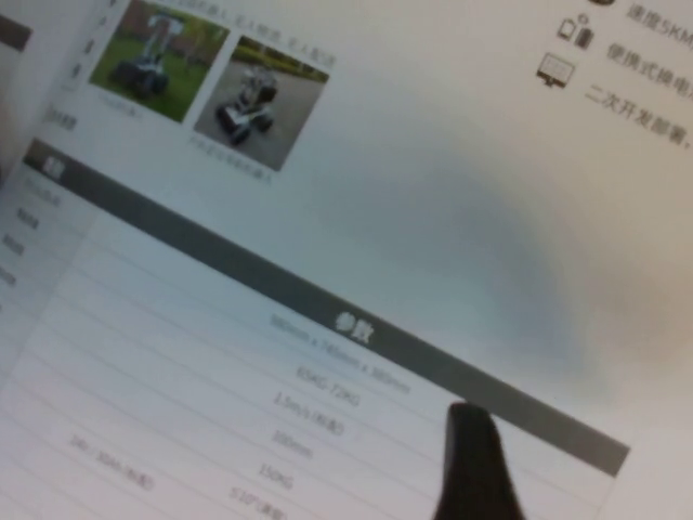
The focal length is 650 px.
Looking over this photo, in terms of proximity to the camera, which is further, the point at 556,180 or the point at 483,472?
the point at 556,180

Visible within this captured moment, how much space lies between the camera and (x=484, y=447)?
0.097 m

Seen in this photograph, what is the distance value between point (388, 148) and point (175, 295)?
6.8 cm

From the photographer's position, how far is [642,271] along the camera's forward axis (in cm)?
15.2

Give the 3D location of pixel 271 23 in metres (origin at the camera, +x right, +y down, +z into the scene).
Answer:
(-0.019, -0.066, 0.174)

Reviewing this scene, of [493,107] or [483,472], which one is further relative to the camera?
[493,107]

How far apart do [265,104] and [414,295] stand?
0.063 m

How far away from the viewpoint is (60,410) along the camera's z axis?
0.596 feet

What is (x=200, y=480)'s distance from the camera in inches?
6.78

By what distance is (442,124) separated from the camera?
6.63 inches

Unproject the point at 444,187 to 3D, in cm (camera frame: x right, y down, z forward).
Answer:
(2.5, -2.2, 16.6)

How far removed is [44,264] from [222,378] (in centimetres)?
6.0

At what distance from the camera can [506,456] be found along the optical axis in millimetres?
157

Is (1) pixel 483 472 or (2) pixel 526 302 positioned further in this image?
(2) pixel 526 302

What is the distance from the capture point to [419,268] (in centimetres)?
16.5

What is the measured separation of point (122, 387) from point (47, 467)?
31mm

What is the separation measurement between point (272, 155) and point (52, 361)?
8.3cm

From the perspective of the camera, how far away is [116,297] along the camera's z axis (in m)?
0.180

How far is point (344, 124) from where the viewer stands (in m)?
0.172

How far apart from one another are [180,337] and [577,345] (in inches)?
3.98

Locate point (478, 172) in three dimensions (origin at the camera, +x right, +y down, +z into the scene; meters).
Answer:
(0.034, -0.026, 0.165)
